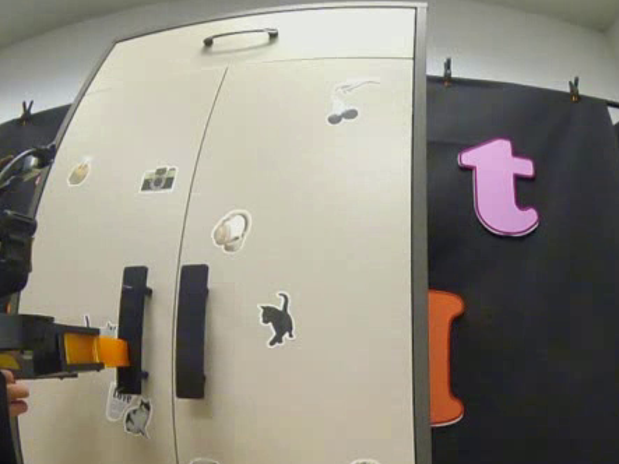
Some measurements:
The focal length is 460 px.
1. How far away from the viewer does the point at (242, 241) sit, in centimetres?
The point at (242, 241) appears at a camera distance of 47.2 centimetres.
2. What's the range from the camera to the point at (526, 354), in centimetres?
The depth of the point at (526, 354) is 79.2 centimetres.
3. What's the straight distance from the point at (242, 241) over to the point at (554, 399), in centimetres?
The point at (242, 241) and the point at (554, 399) sit about 70.9 centimetres from each other.
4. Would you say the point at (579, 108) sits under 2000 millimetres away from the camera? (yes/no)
Yes.
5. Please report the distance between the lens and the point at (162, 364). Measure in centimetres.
The point at (162, 364) sits 44.4 centimetres from the camera.
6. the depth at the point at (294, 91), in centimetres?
In camera coordinates, the point at (294, 91) has a depth of 55.0 centimetres.
